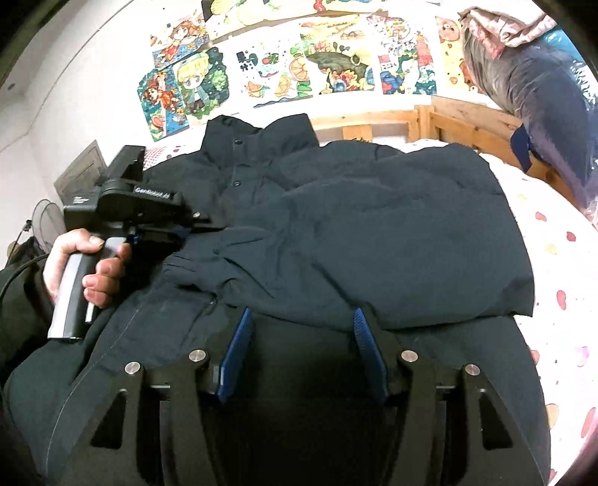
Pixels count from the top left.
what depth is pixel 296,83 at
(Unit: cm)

Close to 74.7 cm.

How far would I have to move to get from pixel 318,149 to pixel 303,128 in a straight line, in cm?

Looks like 7.9 cm.

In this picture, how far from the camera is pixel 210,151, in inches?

Looks like 15.3 in.

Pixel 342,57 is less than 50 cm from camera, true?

No.

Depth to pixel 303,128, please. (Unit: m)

Depth: 0.384 m.

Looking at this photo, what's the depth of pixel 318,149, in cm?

Somewhere near 34.4 cm.

